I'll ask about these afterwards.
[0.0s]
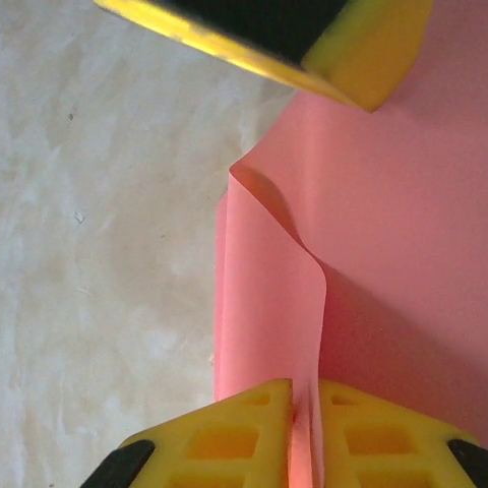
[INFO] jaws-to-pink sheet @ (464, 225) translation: 3.7 cm right, 3.7 cm up, 1.7 cm forward
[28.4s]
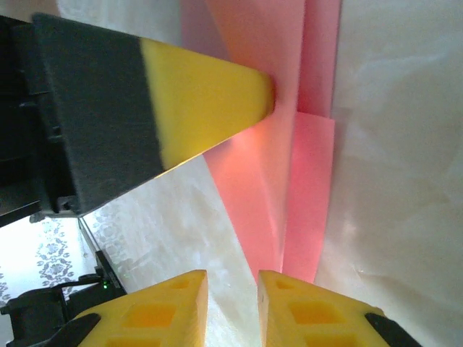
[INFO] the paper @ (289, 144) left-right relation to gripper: right
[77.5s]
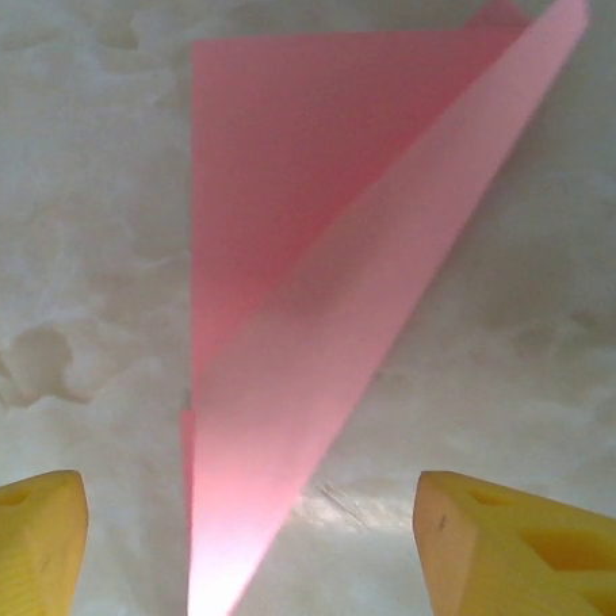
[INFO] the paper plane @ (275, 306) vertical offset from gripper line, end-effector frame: 0.8 cm up
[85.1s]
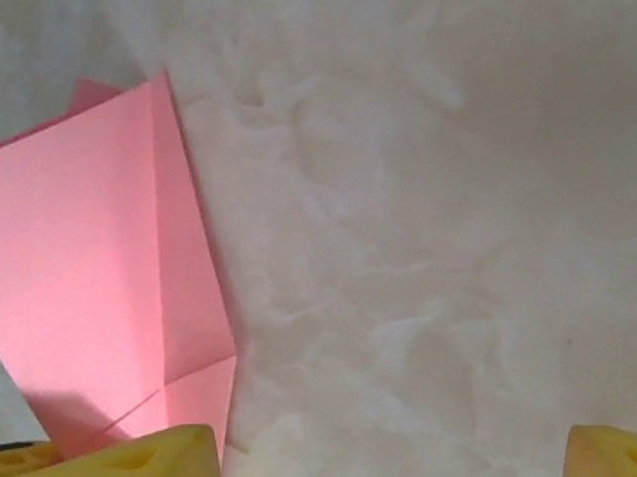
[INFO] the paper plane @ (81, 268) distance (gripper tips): 16.7 cm
